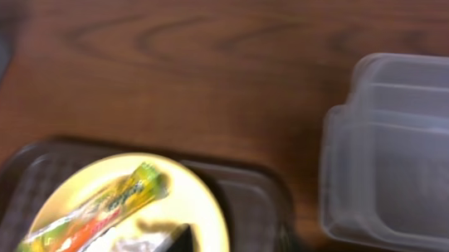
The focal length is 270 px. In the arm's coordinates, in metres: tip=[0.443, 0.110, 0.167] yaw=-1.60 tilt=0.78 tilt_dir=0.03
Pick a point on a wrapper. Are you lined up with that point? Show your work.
Wrapper: at (94, 220)
Spot straight below the gripper: (241, 246)
Gap right in the picture: about -0.142 m
Gap up in the picture: about 0.022 m
Picture right, in the arm's axes = (cos(yaw), sin(yaw)) = (cos(-1.60), sin(-1.60)) = (-0.029, -1.000)
Picture up, in the arm's axes = (-sin(yaw), cos(yaw)) = (1.000, -0.029)
Move = gap right * picture right + gap up * picture up = -0.142 * (-0.029, -1.000) + 0.022 * (1.000, -0.029) = (0.026, 0.141) m
Target = tip + move = (0.443, 0.110) + (0.026, 0.141) = (0.469, 0.251) m
Distance to move = sqrt(0.026^2 + 0.141^2) = 0.143 m
Lined up (within 0.02 m)? 0.143 >= 0.02, so no
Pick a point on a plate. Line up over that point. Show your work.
Plate: at (193, 199)
Spot straight below the gripper: (241, 246)
Gap right in the picture: about -0.046 m
Gap up in the picture: about 0.042 m
Picture right, in the arm's axes = (cos(yaw), sin(yaw)) = (cos(-1.60), sin(-1.60)) = (-0.029, -1.000)
Picture up, in the arm's axes = (-sin(yaw), cos(yaw)) = (1.000, -0.029)
Move = gap right * picture right + gap up * picture up = -0.046 * (-0.029, -1.000) + 0.042 * (1.000, -0.029) = (0.043, 0.045) m
Target = tip + move = (0.443, 0.110) + (0.043, 0.045) = (0.486, 0.155) m
Distance to move = sqrt(0.043^2 + 0.045^2) = 0.062 m
Lined up before moving (within 0.02 m)? 0.062 >= 0.02, so no
